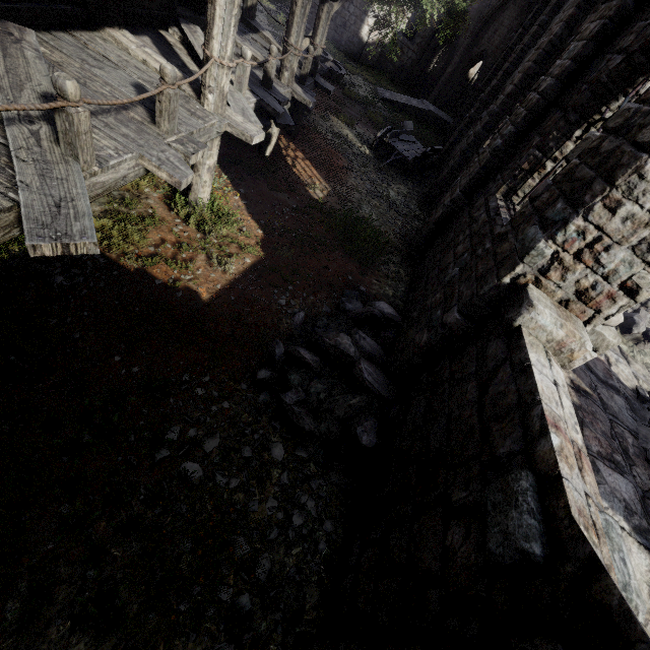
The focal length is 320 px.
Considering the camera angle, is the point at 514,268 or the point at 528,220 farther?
the point at 528,220

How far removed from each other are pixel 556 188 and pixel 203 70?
508cm

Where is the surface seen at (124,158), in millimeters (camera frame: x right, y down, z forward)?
(-2304, -1907, 3732)

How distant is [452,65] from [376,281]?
999 inches

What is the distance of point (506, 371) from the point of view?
3396mm

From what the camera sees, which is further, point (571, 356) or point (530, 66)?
point (530, 66)

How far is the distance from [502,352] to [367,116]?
17.5 m

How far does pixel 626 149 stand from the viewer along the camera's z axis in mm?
3229

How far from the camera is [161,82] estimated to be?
4.02 meters

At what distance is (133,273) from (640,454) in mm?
8728

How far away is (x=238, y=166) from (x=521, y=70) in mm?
9727

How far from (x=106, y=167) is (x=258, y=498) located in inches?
168

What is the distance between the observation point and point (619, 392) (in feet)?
20.9

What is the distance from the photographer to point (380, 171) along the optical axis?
13109 mm

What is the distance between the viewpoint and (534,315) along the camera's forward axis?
3543mm

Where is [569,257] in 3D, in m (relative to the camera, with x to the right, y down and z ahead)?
(2.69, -0.74, 3.58)

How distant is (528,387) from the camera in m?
2.99

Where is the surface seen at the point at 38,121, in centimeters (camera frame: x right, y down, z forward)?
(-293, -208, 331)

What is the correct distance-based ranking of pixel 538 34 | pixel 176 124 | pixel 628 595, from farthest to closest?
pixel 538 34
pixel 176 124
pixel 628 595

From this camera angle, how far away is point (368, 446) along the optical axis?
15.3 feet

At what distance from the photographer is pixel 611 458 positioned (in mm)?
4723

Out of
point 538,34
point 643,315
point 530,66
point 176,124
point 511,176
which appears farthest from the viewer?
point 538,34

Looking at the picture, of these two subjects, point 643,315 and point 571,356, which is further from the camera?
point 643,315
